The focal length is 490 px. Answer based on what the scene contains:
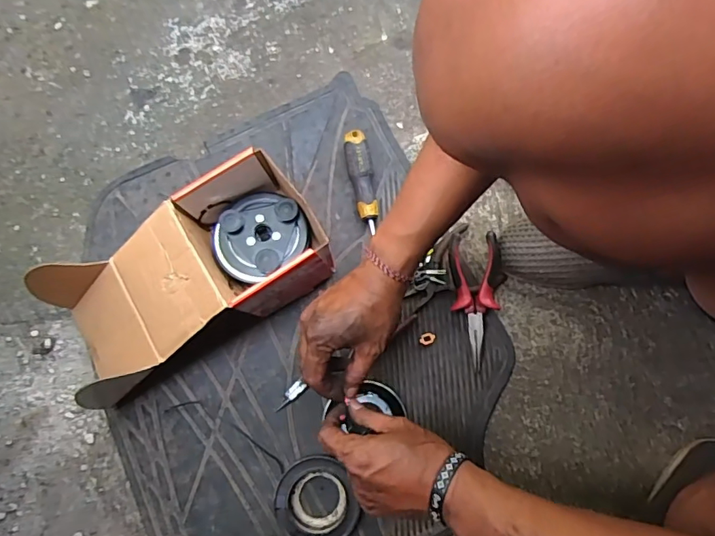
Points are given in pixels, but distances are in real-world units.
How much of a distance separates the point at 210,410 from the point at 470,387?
30.7 cm

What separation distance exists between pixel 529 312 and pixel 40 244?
61.2 cm

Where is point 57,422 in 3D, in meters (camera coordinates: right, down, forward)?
(-0.358, 0.185, 0.596)

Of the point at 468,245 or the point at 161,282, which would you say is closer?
the point at 161,282

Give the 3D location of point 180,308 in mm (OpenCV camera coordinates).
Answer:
(-185, 43, 522)

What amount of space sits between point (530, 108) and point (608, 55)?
0.03 meters

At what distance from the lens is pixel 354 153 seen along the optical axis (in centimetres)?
61.5

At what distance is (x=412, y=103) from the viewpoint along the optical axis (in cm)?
66.3

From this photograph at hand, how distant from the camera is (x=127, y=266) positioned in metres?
0.56

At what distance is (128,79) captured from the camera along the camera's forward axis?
68.5 centimetres

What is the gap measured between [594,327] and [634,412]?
4.09 inches

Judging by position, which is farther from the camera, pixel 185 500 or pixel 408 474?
pixel 185 500

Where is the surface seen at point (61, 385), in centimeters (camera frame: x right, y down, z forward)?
(-36.1, 14.4, 60.7)

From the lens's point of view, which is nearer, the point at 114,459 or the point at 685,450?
the point at 685,450

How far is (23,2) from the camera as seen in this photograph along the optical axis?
0.71m

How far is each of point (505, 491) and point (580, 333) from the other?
27.1 centimetres

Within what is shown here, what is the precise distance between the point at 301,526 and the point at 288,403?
0.442ft

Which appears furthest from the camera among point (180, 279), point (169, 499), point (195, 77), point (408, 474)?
point (195, 77)

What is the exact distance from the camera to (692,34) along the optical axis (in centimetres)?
14.4

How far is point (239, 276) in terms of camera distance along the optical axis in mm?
573

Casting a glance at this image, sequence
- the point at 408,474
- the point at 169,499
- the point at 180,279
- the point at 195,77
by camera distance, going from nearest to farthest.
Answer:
the point at 408,474
the point at 180,279
the point at 169,499
the point at 195,77

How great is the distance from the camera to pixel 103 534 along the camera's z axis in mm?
579

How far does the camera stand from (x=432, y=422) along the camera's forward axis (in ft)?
1.85
